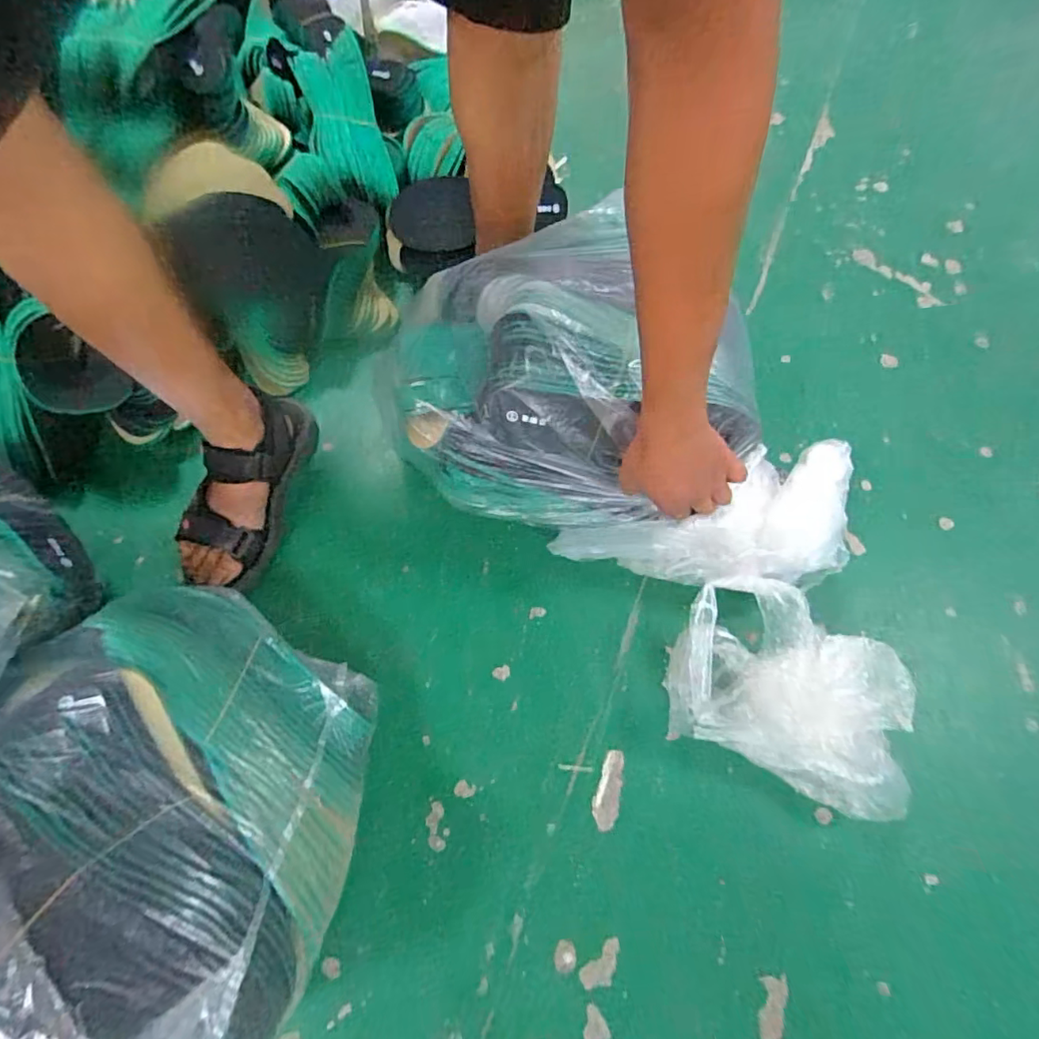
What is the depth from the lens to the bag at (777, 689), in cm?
53.5
